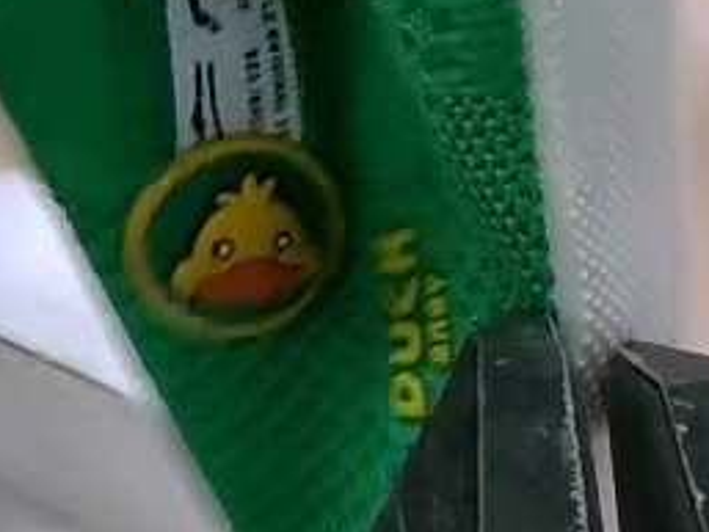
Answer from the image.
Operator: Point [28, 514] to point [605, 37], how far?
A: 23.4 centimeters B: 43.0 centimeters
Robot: A: 23.4 centimeters
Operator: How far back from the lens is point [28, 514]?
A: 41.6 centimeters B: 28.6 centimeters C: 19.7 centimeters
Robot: B: 28.6 centimeters
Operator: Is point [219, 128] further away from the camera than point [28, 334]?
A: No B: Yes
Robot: A: No
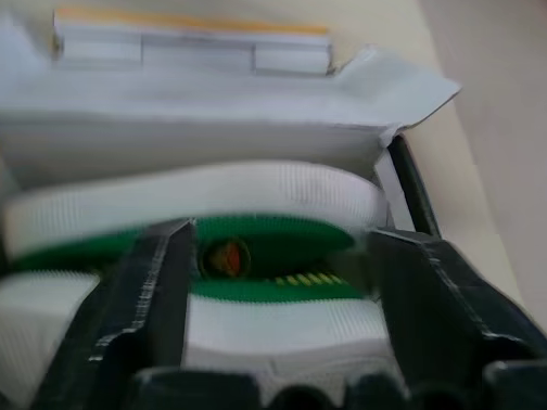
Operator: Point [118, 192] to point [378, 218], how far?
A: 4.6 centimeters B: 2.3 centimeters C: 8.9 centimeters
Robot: C: 8.9 centimeters
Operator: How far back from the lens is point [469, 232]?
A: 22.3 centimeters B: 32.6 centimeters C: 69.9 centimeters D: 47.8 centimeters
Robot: A: 22.3 centimeters
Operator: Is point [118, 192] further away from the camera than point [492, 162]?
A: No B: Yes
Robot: A: No
